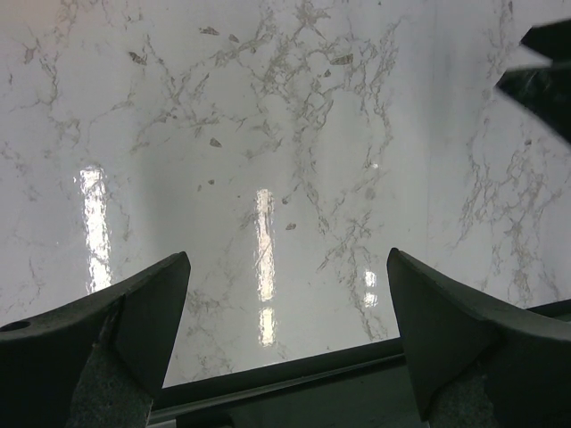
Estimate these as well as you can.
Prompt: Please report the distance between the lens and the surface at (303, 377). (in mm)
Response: about 363 millimeters

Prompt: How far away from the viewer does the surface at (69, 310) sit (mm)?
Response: about 84 millimeters

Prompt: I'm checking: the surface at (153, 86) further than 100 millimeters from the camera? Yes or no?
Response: yes

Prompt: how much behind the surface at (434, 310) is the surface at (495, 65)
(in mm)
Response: about 308 millimeters

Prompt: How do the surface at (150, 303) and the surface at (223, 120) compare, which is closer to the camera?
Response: the surface at (150, 303)

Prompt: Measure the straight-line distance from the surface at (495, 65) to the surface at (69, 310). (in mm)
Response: about 481 millimeters

